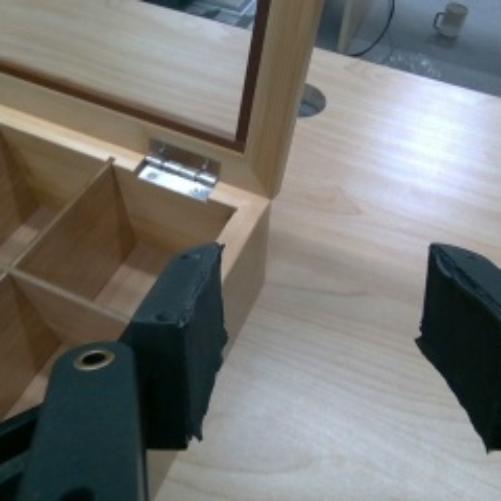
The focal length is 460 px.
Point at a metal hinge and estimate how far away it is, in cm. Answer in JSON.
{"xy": [172, 168], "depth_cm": 21.8}
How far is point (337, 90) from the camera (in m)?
0.393
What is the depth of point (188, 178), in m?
0.216
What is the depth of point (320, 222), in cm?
30.2
